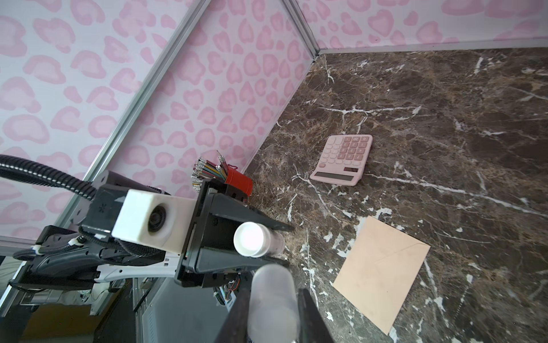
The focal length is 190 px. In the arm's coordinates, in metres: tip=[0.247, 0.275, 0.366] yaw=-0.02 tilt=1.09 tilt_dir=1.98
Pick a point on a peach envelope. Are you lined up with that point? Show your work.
Peach envelope: pixel (382, 273)
Going straight down, the gripper lands at: (270, 281)
Offset right in the picture ≈ -0.016 m, ignoring height (the point only appears right of the landing spot because of the viewpoint)
Offset up in the picture ≈ 0.005 m
Picture right, in the arm's axes = (cos(yaw), sin(yaw)) = (cos(-0.02), sin(-0.02)) = (1.000, -0.020)
Picture up, in the arm's axes = (-sin(yaw), cos(yaw)) = (0.020, 1.000)
Move = offset right · picture right + offset up · picture up = -0.016 · (1.000, -0.020) + 0.005 · (0.020, 1.000) = (-0.016, 0.005) m
New position = tip + move = (0.247, 0.275) + (-0.016, 0.005) = (0.231, 0.280) m
Length of the move = √((-0.016)² + 0.005²) = 0.017 m
Lined up (within 0.02 m)? 0.017 < 0.02, so yes
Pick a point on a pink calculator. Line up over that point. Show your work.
Pink calculator: pixel (342, 158)
Going straight down, the gripper lands at: (270, 281)
Offset right in the picture ≈ -0.048 m, ignoring height (the point only appears right of the landing spot because of the viewpoint)
Offset up in the picture ≈ 0.246 m
Picture right, in the arm's axes = (cos(yaw), sin(yaw)) = (cos(-0.02), sin(-0.02)) = (1.000, -0.020)
Picture up, in the arm's axes = (-sin(yaw), cos(yaw)) = (0.020, 1.000)
Move = offset right · picture right + offset up · picture up = -0.048 · (1.000, -0.020) + 0.246 · (0.020, 1.000) = (-0.043, 0.247) m
New position = tip + move = (0.247, 0.275) + (-0.043, 0.247) = (0.204, 0.522) m
Length of the move = √((-0.043)² + 0.247²) = 0.251 m
Already lined up (within 0.02 m)? 0.251 ≥ 0.02, so no
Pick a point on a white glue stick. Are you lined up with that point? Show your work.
White glue stick: pixel (255, 239)
Going straight down, the gripper lands at: (270, 281)
Offset right in the picture ≈ -0.039 m
Offset up in the picture ≈ 0.026 m
Picture right, in the arm's axes = (cos(yaw), sin(yaw)) = (cos(-0.02), sin(-0.02)) = (1.000, -0.020)
Picture up, in the arm's axes = (-sin(yaw), cos(yaw)) = (0.020, 1.000)
Move = offset right · picture right + offset up · picture up = -0.039 · (1.000, -0.020) + 0.026 · (0.020, 1.000) = (-0.038, 0.027) m
New position = tip + move = (0.247, 0.275) + (-0.038, 0.027) = (0.209, 0.302) m
Length of the move = √((-0.038)² + 0.027²) = 0.047 m
Lined up (within 0.02 m)? 0.047 ≥ 0.02, so no
